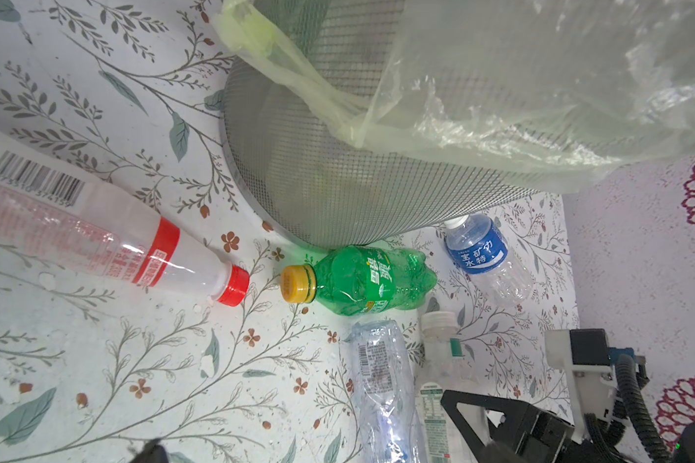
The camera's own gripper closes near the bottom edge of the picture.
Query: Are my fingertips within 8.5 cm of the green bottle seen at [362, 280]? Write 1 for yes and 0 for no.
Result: 0
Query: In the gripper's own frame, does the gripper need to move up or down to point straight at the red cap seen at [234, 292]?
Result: down
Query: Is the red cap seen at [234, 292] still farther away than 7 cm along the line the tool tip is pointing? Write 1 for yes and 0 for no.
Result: 1
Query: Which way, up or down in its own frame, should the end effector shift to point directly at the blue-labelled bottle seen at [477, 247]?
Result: down
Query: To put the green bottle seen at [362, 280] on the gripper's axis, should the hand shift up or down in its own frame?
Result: down
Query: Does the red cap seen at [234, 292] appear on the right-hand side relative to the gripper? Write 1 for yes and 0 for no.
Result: 0
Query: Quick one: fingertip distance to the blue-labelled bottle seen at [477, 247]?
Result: 37.5 cm
